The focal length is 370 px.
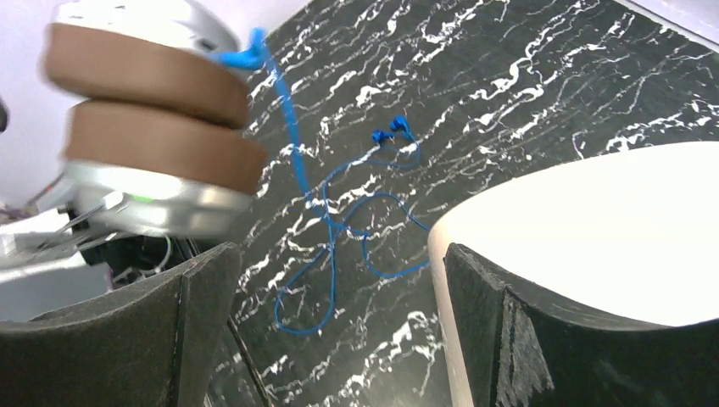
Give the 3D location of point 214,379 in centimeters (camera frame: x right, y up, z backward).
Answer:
(-19.4, -22.8, -48.4)

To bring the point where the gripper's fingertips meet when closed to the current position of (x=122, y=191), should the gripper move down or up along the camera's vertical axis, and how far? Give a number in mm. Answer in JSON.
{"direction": "up", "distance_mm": 24}

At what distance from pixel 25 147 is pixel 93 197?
28.21 inches

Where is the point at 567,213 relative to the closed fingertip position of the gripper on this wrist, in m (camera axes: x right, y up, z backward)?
(0.121, 0.014, -0.050)

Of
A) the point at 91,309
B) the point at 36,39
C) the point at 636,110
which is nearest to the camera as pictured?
the point at 91,309

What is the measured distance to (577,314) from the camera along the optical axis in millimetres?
75

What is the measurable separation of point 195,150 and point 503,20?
0.564m

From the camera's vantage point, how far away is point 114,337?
72mm

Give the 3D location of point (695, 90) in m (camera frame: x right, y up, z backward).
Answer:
(0.407, 0.142, -0.441)

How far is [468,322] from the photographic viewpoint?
120 mm

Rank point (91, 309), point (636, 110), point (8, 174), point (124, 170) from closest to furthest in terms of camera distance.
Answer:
point (91, 309) < point (124, 170) < point (636, 110) < point (8, 174)

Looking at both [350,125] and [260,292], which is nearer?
[260,292]

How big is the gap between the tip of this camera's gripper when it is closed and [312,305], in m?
0.353

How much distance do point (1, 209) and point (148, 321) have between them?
2.867ft

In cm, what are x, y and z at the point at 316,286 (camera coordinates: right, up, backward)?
(-5.8, -10.5, -48.8)

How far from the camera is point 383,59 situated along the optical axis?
0.592 m

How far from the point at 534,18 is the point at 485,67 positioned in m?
0.109

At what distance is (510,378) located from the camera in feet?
0.289

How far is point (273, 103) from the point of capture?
2.050 ft

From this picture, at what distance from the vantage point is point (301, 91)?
0.618 meters

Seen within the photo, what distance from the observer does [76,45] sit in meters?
0.136

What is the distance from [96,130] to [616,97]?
1.806 ft

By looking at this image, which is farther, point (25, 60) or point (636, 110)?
point (25, 60)

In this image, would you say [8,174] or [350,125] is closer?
[350,125]

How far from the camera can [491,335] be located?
10.0cm

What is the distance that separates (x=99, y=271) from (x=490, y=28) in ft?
2.418

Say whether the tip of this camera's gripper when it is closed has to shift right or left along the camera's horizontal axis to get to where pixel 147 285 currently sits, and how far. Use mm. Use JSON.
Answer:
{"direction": "left", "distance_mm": 48}
